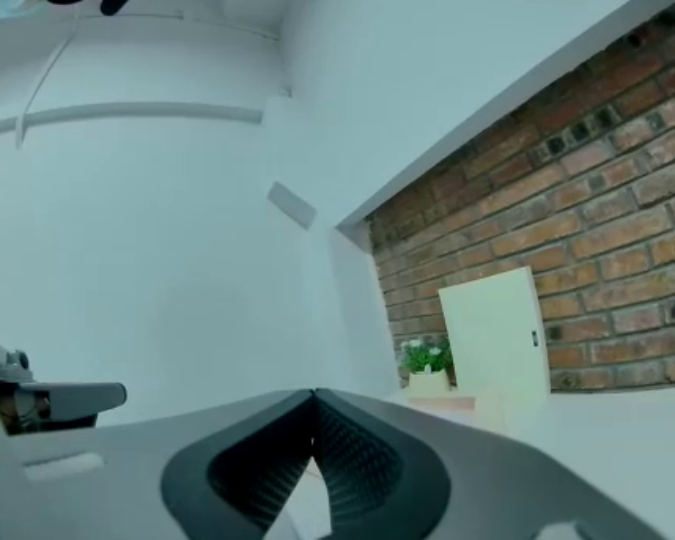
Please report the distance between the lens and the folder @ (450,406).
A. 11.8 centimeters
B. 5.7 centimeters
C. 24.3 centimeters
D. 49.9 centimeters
D
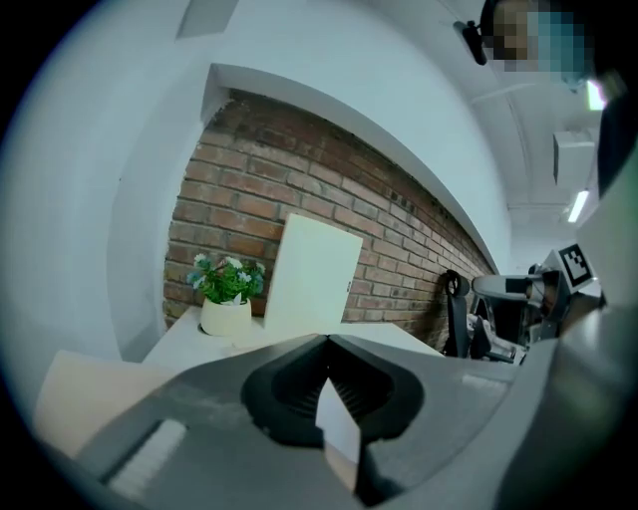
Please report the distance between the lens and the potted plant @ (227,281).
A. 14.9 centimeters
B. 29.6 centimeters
B
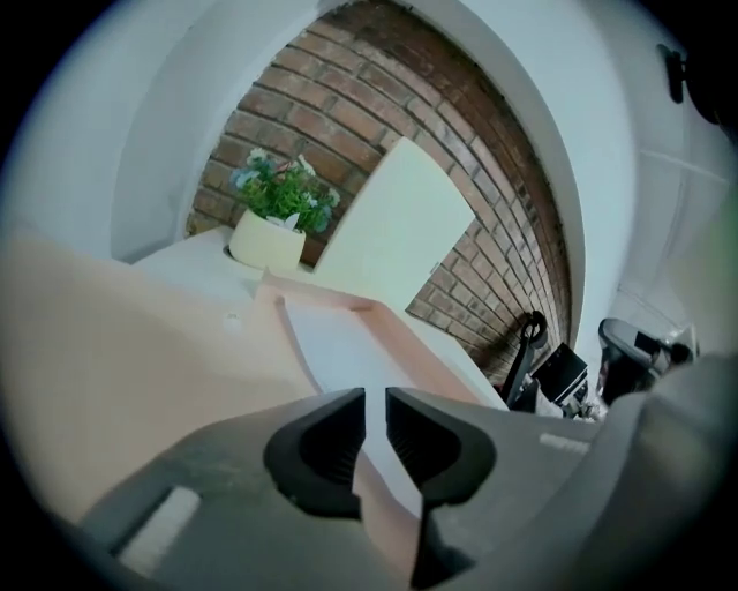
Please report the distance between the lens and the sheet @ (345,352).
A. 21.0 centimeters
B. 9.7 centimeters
A
